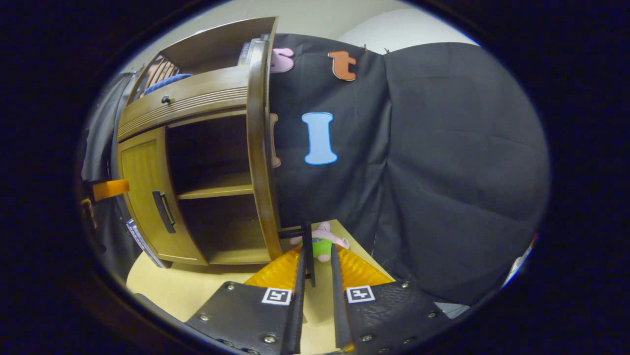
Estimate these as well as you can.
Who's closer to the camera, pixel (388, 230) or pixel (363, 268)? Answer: pixel (363, 268)
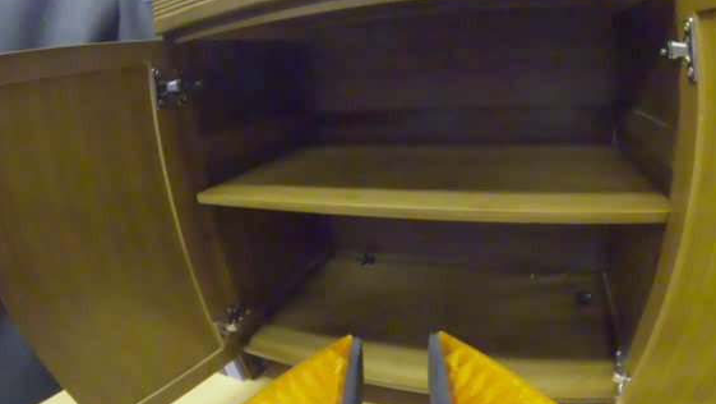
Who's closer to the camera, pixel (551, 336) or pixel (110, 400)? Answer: pixel (110, 400)
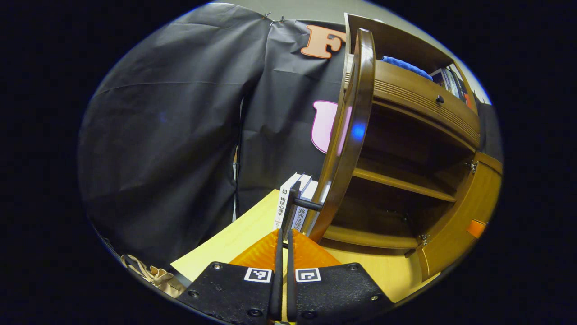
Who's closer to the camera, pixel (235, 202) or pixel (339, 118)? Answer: pixel (339, 118)
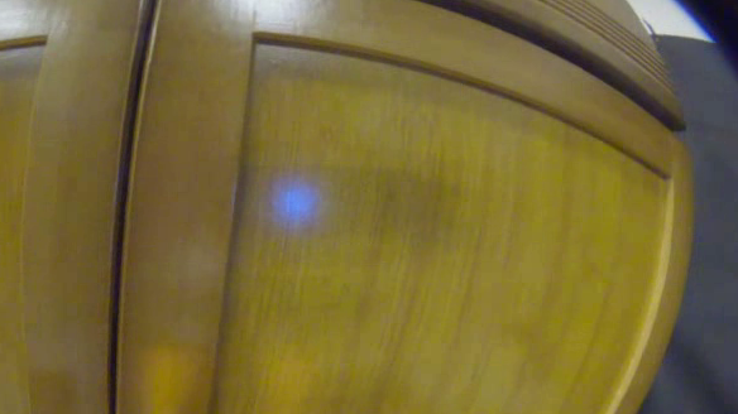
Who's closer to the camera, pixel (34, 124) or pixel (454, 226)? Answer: pixel (34, 124)
